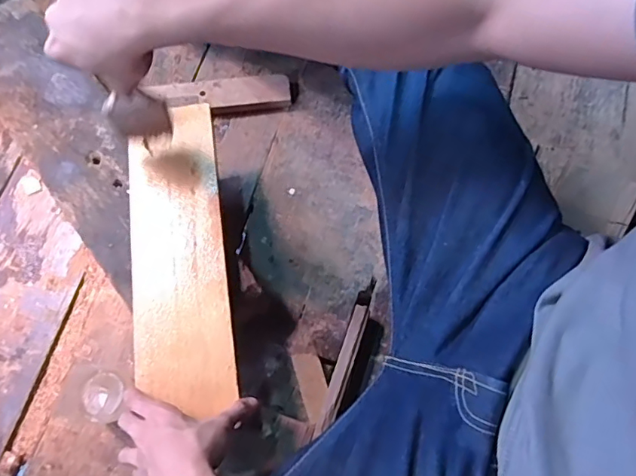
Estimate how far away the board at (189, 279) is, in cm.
57.3
